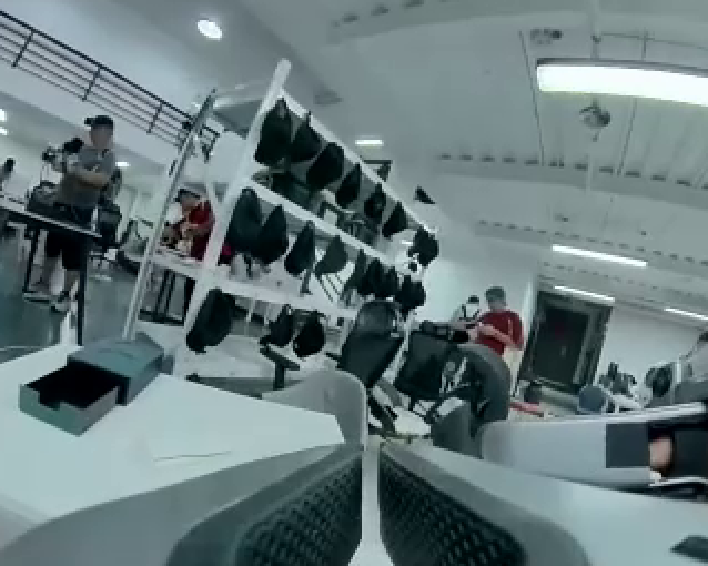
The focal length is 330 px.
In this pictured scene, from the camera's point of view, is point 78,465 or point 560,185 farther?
point 560,185

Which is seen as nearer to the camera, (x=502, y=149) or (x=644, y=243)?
(x=502, y=149)

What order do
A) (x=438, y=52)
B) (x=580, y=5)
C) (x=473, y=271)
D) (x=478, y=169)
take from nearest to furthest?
(x=580, y=5)
(x=438, y=52)
(x=478, y=169)
(x=473, y=271)

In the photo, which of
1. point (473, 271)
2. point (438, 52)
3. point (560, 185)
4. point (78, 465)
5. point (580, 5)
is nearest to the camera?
point (78, 465)

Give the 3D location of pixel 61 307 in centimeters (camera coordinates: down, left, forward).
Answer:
(19.7, 230.2, 217.2)

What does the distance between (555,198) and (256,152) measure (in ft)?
11.320

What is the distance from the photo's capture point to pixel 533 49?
1660 mm

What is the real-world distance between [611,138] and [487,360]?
8.732 feet

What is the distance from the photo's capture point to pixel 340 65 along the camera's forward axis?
7.485 ft

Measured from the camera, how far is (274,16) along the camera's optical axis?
1.856 metres

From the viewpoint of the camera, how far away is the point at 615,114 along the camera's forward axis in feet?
6.072

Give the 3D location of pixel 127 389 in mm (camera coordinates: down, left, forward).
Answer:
(220, 467, 606)

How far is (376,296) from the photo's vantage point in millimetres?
2212

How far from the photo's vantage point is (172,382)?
0.816 metres

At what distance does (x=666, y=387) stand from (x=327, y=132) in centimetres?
166.4

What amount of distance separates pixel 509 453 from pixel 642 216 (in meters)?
4.255

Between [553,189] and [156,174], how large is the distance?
285.20 inches

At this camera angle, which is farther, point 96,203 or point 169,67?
point 169,67

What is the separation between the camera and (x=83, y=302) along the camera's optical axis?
69.09 inches

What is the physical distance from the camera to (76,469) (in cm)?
37.6

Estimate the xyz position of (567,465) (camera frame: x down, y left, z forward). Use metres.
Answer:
(0.074, -0.085, 0.111)

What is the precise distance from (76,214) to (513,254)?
203.62 inches

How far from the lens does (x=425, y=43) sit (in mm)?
1947
